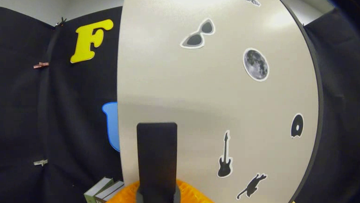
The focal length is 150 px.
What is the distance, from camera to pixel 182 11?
0.520 feet

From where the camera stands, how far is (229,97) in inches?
6.49

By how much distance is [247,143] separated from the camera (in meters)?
0.17

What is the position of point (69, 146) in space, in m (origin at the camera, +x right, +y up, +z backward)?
(-0.577, -0.264, -0.620)

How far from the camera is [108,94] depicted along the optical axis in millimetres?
650

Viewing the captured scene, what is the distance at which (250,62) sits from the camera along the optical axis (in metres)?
0.17

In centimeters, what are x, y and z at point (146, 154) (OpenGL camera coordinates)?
(-2.4, -4.6, -10.6)

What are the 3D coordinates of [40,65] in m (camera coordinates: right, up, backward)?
(-0.786, 0.275, -0.588)

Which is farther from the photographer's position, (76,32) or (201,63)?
(76,32)

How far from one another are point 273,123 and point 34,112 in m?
0.98

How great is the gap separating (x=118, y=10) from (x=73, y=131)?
2.599 feet

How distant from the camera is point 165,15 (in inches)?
6.15

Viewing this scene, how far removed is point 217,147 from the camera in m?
0.16

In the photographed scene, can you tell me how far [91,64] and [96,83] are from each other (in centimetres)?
12.0

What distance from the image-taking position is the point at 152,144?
108mm

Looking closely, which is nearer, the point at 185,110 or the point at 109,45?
the point at 185,110

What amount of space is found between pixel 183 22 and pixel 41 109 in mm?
874

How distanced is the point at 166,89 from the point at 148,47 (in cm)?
5.7

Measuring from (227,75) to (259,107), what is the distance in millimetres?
59

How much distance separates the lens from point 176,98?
157 millimetres
